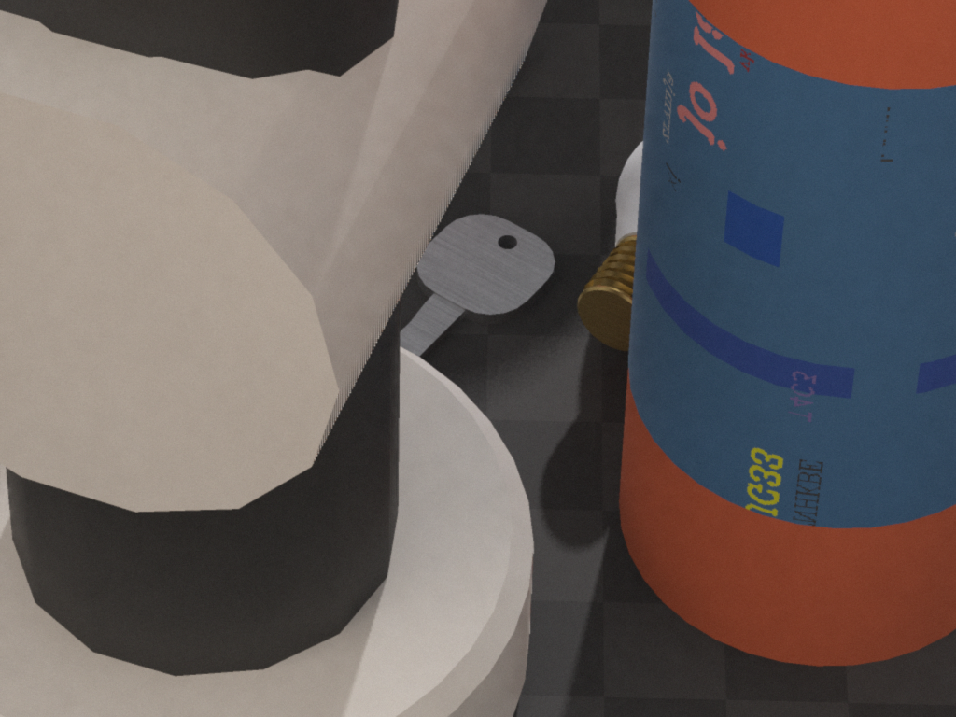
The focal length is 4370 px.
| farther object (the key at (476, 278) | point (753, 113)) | the key at (476, 278) |
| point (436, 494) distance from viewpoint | 31.3in |
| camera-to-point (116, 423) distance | 27.4in |
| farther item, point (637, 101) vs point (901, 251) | point (637, 101) |
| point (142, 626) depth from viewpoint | 29.9in |
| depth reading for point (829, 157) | 28.3in |
